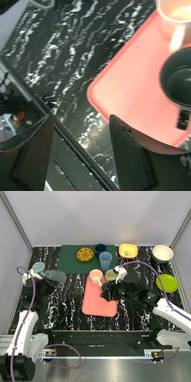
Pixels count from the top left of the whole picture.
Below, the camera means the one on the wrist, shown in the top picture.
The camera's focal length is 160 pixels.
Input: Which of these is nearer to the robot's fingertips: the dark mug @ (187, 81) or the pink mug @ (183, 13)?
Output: The dark mug.
